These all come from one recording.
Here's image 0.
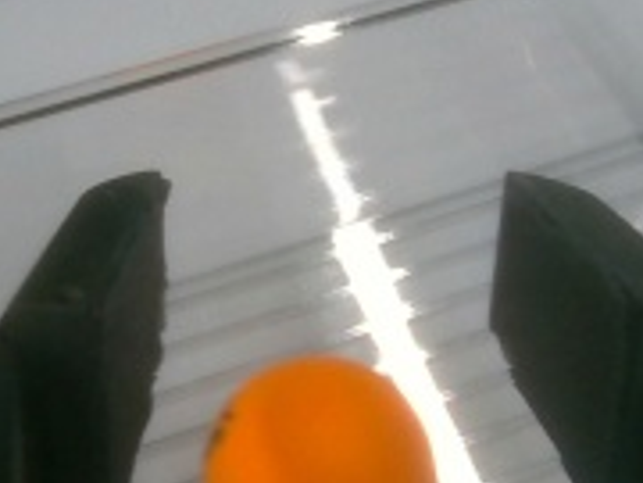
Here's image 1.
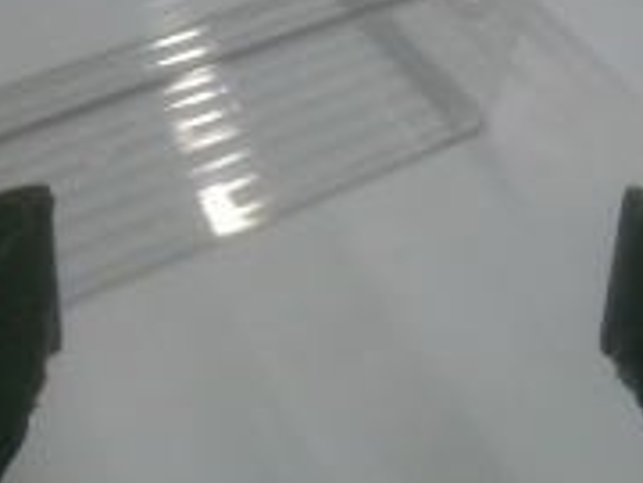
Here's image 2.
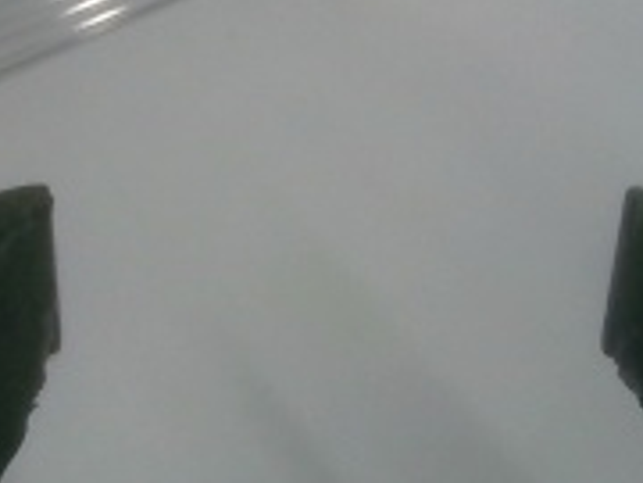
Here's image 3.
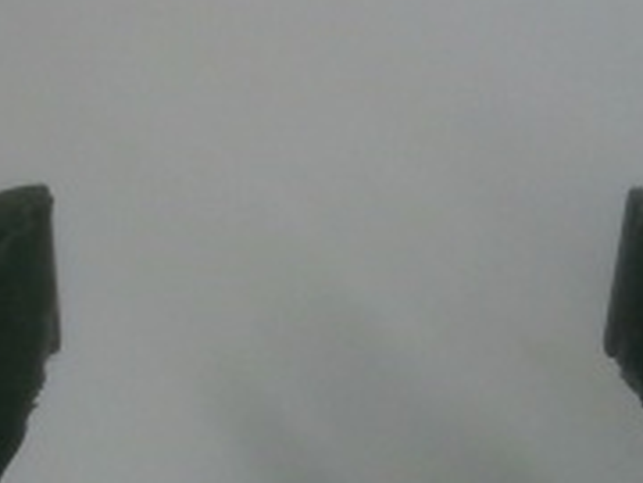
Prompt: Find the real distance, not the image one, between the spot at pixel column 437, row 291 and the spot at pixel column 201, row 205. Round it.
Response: 0.07 m

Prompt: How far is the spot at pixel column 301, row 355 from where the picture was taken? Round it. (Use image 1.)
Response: 0.22 m

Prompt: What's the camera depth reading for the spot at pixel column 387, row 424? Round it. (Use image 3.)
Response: 0.19 m

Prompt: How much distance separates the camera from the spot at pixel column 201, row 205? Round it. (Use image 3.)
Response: 0.23 m

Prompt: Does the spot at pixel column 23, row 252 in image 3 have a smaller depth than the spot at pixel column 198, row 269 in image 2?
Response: yes

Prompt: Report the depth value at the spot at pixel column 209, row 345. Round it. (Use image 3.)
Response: 0.20 m

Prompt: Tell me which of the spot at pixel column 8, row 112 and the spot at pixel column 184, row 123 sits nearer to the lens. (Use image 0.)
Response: the spot at pixel column 8, row 112

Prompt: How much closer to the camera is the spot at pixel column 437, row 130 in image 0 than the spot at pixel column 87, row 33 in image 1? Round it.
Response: 0.07 m

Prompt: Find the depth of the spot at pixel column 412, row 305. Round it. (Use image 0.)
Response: 0.18 m

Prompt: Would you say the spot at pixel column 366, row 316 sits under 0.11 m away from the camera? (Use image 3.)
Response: no

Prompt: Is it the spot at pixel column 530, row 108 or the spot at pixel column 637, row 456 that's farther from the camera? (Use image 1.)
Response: the spot at pixel column 530, row 108

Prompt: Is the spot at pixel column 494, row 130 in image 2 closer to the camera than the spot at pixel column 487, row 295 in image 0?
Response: no

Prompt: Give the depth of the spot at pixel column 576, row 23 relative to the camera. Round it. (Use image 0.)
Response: 0.22 m

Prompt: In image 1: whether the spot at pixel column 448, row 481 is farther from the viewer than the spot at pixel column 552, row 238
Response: no

